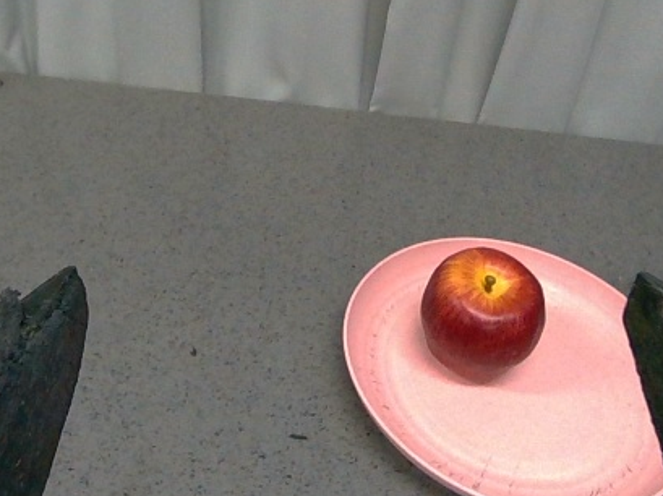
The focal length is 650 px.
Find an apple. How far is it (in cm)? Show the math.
Location: (483, 316)
Opposite edges: (446, 366), (516, 261)
Span in the image = √((516 − 446)² + (366 − 261)²) = 126 px
Physical span ≈ 8.2 cm
Distance = focal length × physical span / span in the image = 650 × 8.2 / 126 = 42.3 cm
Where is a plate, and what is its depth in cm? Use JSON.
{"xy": [553, 443], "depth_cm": 39.9}
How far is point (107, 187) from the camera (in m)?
0.61
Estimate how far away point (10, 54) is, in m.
0.79
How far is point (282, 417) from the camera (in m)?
0.41
